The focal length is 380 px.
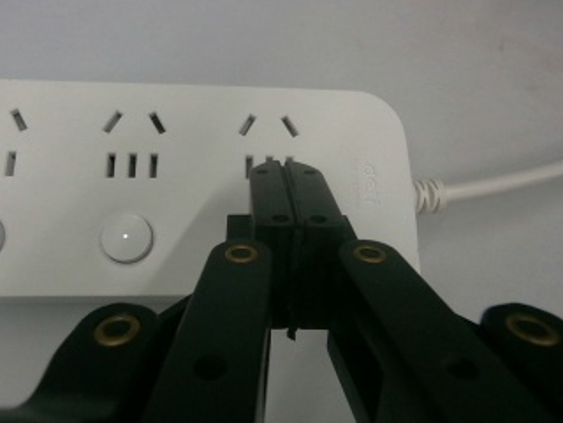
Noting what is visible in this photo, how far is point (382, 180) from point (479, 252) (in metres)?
0.063

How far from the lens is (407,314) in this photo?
6.3 cm

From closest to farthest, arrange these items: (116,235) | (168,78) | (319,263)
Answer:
(319,263), (116,235), (168,78)

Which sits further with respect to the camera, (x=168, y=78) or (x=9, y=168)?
(x=168, y=78)

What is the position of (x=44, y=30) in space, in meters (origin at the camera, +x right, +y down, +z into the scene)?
(-0.100, -0.076, 0.153)

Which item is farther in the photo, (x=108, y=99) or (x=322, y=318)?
(x=108, y=99)

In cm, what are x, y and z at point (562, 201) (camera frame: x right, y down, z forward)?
(11.9, -0.4, 17.0)

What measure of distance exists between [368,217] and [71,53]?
13.7cm

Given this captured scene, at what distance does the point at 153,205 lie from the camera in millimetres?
112

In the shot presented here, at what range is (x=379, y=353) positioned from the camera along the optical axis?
6.2cm

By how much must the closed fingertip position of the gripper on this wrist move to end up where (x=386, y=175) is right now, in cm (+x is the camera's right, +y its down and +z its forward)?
(3.1, -1.4, 1.4)

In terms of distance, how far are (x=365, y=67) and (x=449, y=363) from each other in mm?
145

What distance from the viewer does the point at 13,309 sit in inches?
4.98

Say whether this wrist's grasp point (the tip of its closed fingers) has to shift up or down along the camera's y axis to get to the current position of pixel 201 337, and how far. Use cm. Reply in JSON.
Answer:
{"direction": "down", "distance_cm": 1.7}

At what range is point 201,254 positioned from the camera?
0.111 metres

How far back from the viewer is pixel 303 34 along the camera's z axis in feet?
0.562

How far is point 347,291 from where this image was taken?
0.074 meters

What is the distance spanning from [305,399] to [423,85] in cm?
13.9

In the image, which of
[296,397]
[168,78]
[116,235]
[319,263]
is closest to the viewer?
[319,263]

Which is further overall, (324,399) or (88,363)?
(324,399)

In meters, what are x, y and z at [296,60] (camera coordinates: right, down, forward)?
(0.006, -0.066, 0.167)

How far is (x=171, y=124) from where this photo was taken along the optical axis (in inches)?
4.68

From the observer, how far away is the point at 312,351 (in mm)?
138

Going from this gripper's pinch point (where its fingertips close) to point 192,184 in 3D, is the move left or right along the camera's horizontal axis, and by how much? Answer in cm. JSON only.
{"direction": "left", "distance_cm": 2.9}

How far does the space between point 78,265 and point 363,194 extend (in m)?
0.088

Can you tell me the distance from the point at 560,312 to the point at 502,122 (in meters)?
0.082

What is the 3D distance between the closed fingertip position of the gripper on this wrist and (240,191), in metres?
0.018
